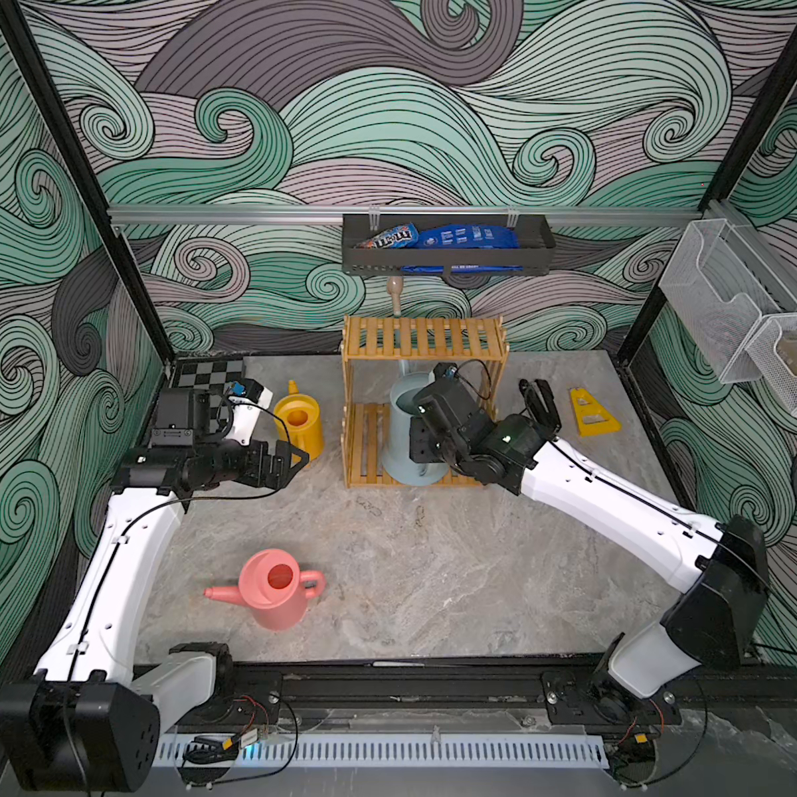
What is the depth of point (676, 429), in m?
1.081
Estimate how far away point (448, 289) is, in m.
1.146
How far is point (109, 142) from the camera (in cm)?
87.8
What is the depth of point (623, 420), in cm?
109.1
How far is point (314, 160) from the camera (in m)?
0.912
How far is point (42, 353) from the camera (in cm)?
81.6
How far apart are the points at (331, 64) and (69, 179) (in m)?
0.522
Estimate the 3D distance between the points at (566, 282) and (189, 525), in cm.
96.3
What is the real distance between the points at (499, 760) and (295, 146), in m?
1.058
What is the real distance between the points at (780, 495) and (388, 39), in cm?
98.5
